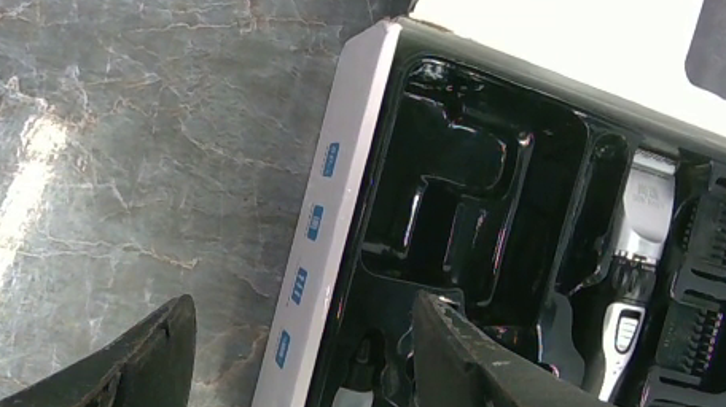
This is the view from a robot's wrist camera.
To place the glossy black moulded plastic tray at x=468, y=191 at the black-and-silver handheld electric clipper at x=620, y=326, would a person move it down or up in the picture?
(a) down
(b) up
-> a
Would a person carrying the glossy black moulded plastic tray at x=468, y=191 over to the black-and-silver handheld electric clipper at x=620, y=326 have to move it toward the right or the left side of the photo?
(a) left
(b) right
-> b
